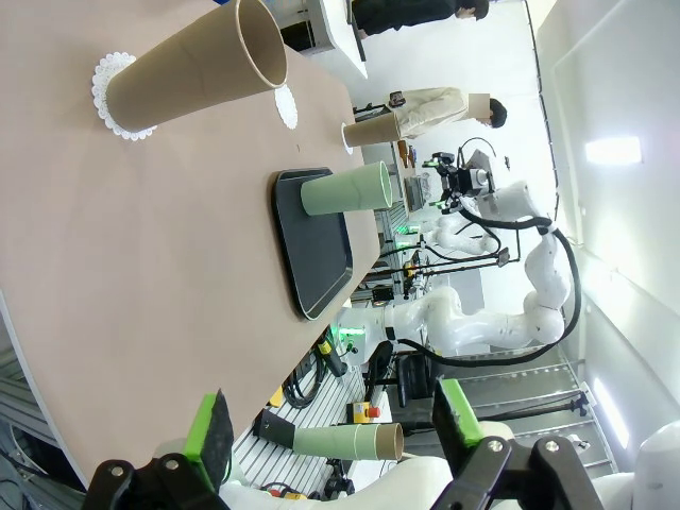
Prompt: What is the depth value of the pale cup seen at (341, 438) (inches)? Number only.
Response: 31.0

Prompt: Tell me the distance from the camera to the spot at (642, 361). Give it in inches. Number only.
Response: 103.4

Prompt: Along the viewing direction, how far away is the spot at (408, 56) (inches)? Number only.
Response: 108.9

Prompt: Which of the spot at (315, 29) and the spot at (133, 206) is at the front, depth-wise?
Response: spot at (133, 206)

